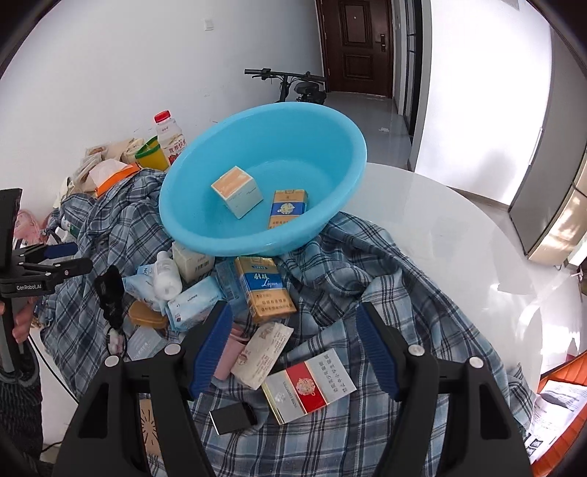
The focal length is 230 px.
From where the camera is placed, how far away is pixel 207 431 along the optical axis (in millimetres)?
187

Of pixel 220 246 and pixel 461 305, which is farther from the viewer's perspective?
pixel 461 305

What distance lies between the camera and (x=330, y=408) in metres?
0.200

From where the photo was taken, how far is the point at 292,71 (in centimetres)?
201.4

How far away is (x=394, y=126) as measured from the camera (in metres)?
2.299

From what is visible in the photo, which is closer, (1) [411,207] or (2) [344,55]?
(1) [411,207]

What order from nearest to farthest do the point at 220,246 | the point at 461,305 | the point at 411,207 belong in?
the point at 220,246 → the point at 461,305 → the point at 411,207

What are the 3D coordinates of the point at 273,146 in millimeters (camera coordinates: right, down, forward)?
(-38, -194, 408)

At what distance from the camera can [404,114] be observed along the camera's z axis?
2494mm

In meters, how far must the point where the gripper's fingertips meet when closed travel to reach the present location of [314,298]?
0.164

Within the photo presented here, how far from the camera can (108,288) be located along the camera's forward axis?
27.3 centimetres

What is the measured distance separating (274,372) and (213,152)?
37.2 centimetres

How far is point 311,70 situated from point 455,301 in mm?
3507

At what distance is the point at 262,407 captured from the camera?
198 millimetres

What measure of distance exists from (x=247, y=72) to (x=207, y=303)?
4.391 ft

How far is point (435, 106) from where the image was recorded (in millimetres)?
1006

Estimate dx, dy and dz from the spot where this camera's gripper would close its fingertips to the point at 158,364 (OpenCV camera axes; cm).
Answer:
(-5.0, 0.7, -6.6)

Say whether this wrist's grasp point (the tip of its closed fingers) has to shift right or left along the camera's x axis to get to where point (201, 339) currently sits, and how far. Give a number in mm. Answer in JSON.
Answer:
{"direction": "left", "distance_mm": 39}

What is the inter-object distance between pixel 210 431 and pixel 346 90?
14.577 feet

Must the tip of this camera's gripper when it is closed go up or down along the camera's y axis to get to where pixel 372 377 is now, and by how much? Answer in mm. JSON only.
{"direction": "down", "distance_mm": 109}

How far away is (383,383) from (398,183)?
447 mm

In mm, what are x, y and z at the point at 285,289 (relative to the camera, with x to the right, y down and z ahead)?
(-9, 55, 283)

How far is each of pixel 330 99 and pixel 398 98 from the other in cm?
112.0

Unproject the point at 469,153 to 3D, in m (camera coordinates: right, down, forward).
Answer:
(1.248, -0.655, 1.119)

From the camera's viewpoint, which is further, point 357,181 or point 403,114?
point 403,114

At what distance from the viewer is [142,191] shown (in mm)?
399

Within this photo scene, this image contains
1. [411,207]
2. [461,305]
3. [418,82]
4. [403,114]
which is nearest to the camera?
[461,305]
